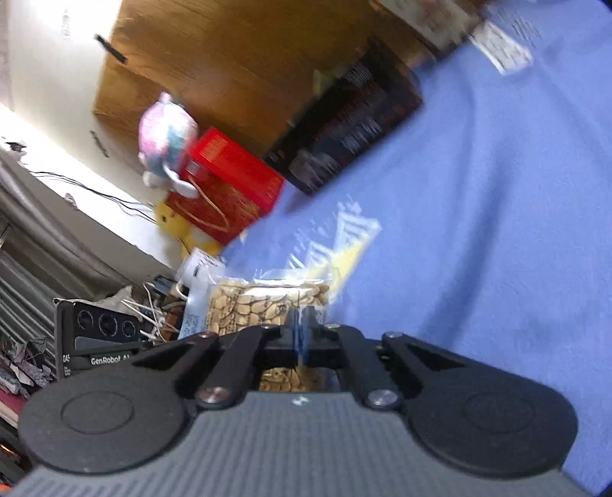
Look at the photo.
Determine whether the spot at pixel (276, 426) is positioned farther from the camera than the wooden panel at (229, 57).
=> no
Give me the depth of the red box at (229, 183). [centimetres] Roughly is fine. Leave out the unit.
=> 51
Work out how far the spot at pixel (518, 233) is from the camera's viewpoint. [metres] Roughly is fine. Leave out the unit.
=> 0.10
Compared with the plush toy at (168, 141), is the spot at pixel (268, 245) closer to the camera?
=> yes
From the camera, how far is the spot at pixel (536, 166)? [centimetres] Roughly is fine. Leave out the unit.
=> 10
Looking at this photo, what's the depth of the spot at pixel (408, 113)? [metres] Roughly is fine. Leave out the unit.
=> 0.25
